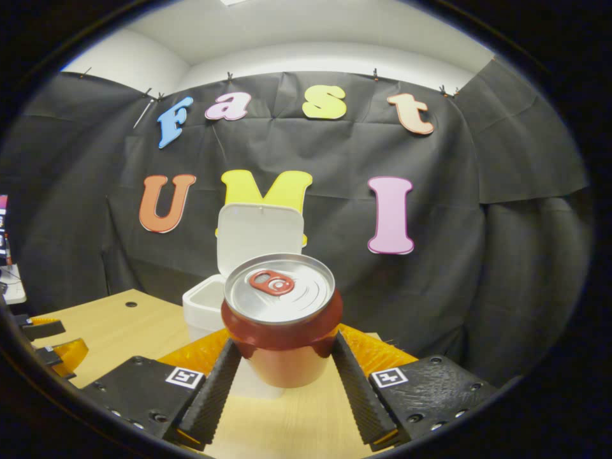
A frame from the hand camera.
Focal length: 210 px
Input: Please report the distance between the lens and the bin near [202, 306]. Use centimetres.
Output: 25.4 cm
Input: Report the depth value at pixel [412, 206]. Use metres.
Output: 0.623 m
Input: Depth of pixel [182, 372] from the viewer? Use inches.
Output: 2.2 in
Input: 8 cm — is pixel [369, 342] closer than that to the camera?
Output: no
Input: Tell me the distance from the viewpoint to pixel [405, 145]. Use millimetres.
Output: 649 mm
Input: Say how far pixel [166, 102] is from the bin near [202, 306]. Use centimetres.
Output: 127.8 cm
